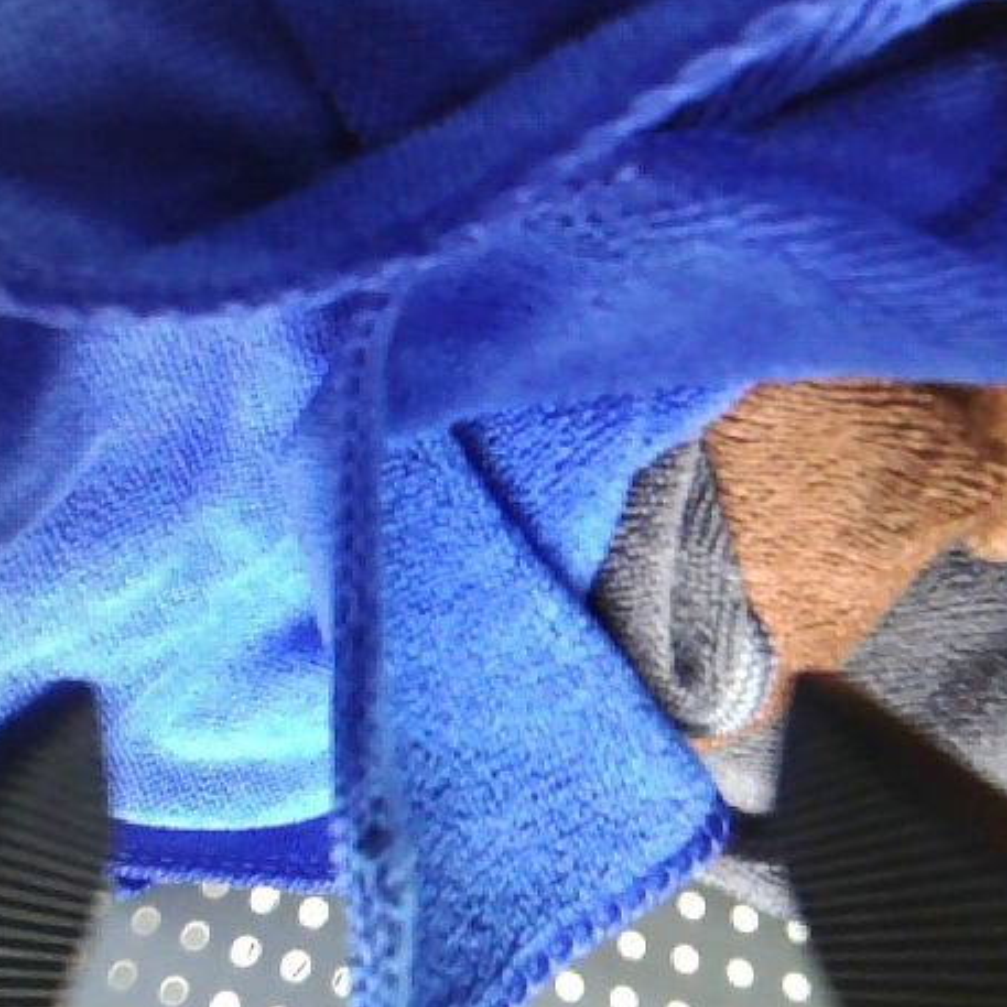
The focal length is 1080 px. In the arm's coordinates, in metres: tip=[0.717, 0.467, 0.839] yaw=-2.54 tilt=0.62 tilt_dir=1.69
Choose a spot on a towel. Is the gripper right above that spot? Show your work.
Towel: pixel (179, 543)
Spot straight below the gripper: (438, 755)
Error right in the picture ≈ -0.048 m
Error up in the picture ≈ -0.017 m (as if seen from straight overhead; perspective puts the point's pixel above the landing spot)
Picture right, in the arm's axes = (cos(yaw), sin(yaw)) = (cos(-2.54), sin(-2.54)) = (-0.824, -0.566)
Picture up, in the arm's axes = (-sin(yaw), cos(yaw)) = (0.566, -0.824)
Move = error right * picture right + error up * picture up = -0.048 * (-0.824, -0.566) + (-0.017) * (0.566, -0.824) = (0.030, 0.041) m
New position = tip + move = (0.717, 0.467) + (0.030, 0.041) = (0.747, 0.508) m
Length of the move = sqrt(0.030^2 + 0.041^2) = 0.051 m
Lined up (within 0.02 m)? 0.051 >= 0.02, so no
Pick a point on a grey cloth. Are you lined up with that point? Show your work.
Grey cloth: pixel (686, 582)
Spot straight below the gripper: (438, 755)
Error right in the picture ≈ 0.023 m
Error up in the picture ≈ -0.014 m (as if seen from straight overhead; perspective puts the point's pixel above the landing spot)
Picture right, in the arm's axes = (cos(yaw), sin(yaw)) = (cos(-2.54), sin(-2.54)) = (-0.824, -0.566)
Picture up, in the arm's axes = (-sin(yaw), cos(yaw)) = (0.566, -0.824)
Move = error right * picture right + error up * picture up = 0.023 * (-0.824, -0.566) + (-0.014) * (0.566, -0.824) = (-0.027, -0.001) m
New position = tip + move = (0.717, 0.467) + (-0.027, -0.001) = (0.690, 0.466) m
Length of the move = sqrt((-0.027)^2 + (-0.001)^2) = 0.027 m
Lined up (within 0.02 m)? 0.027 >= 0.02, so no
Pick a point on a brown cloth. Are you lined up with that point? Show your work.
Brown cloth: pixel (928, 485)
Spot straight below the gripper: (438, 755)
Error right in the picture ≈ 0.046 m
Error up in the picture ≈ 0.013 m
Picture right, in the arm's axes = (cos(yaw), sin(yaw)) = (cos(-2.54), sin(-2.54)) = (-0.824, -0.566)
Picture up, in the arm's axes = (-sin(yaw), cos(yaw)) = (0.566, -0.824)
Move = error right * picture right + error up * picture up = 0.046 * (-0.824, -0.566) + 0.013 * (0.566, -0.824) = (-0.031, -0.037) m
New position = tip + move = (0.717, 0.467) + (-0.031, -0.037) = (0.686, 0.430) m
Length of the move = sqrt((-0.031)^2 + (-0.037)^2) = 0.048 m
Lined up (within 0.02 m)? 0.048 >= 0.02, so no
